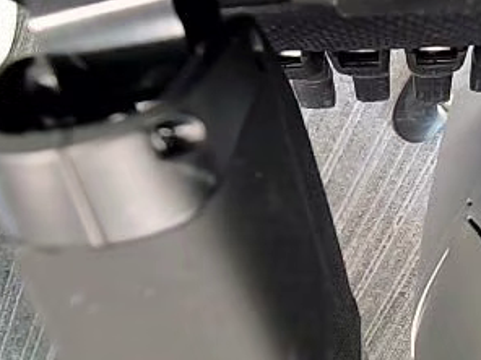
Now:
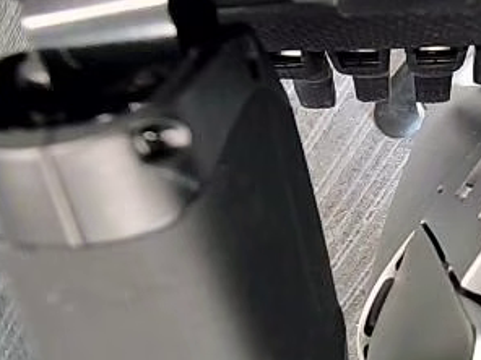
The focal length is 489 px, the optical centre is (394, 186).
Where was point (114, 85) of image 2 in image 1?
on the gripper
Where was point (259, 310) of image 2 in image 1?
on the gripper
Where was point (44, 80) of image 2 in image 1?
on the gripper
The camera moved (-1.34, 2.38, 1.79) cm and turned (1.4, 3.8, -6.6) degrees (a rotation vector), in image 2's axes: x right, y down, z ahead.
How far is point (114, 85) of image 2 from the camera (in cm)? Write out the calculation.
In image 1: it moves with the camera, so can't triangulate
Depth ≈ 5.2 cm
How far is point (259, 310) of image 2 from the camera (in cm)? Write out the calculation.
In image 1: it moves with the camera, so can't triangulate
Depth ≈ 5.7 cm
